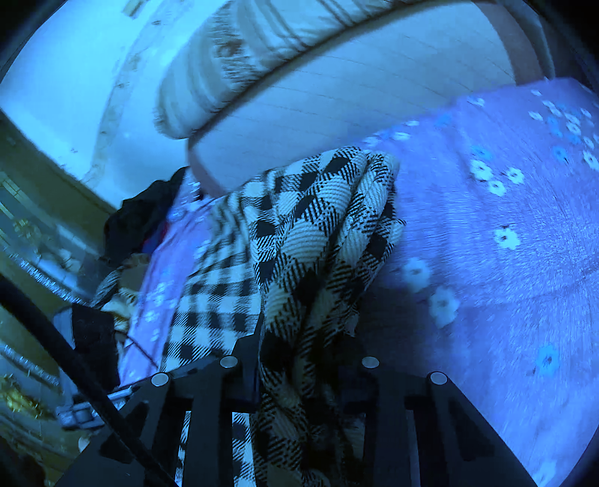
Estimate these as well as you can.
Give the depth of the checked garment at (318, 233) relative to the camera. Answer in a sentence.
The depth is 8.3 cm.
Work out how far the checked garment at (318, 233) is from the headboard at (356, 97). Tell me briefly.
~29.6 cm
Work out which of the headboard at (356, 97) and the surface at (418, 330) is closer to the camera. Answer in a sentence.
It looks like the surface at (418, 330) is nearer.
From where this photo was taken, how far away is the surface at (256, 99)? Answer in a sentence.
It's roughly 30.6 cm from the lens.
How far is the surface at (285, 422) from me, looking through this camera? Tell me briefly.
About 7.2 cm.
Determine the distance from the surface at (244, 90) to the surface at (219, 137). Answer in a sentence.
My estimate is 11.1 cm.
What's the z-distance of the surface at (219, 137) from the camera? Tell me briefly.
Roughly 37.9 cm.
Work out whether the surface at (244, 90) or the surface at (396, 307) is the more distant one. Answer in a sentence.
I'd go with the surface at (244, 90).
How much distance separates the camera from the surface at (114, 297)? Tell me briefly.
About 53.8 cm.
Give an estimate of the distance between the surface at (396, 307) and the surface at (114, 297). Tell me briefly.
Looks like 74.0 cm.
